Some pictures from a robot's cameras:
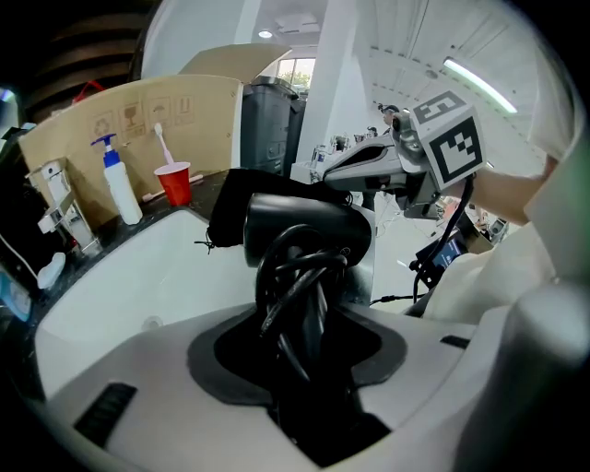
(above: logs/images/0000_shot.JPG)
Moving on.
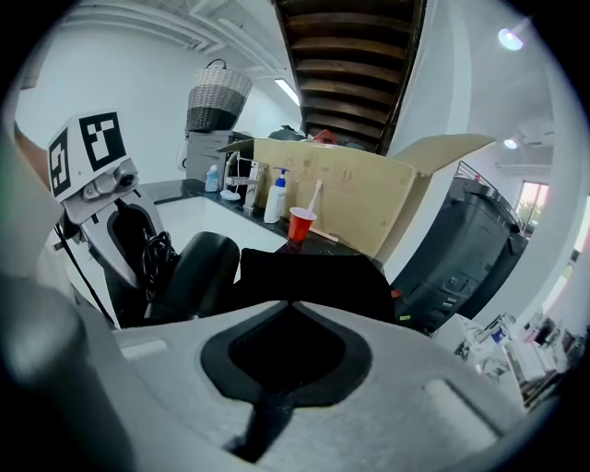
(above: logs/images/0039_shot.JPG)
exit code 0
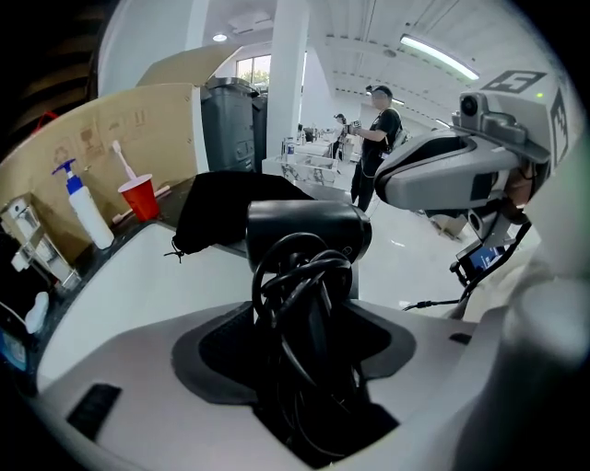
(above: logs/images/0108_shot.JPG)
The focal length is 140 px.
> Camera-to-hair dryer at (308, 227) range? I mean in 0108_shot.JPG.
12.1cm
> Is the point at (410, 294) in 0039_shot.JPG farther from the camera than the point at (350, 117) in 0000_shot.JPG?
Nope
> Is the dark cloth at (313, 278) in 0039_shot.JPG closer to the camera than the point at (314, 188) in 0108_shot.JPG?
Yep
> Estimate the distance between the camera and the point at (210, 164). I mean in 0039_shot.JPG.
75.9cm
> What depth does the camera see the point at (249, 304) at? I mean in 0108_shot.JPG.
9.7cm
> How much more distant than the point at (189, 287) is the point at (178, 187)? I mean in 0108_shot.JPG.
18.8cm
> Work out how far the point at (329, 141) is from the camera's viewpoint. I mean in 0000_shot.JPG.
119.8cm
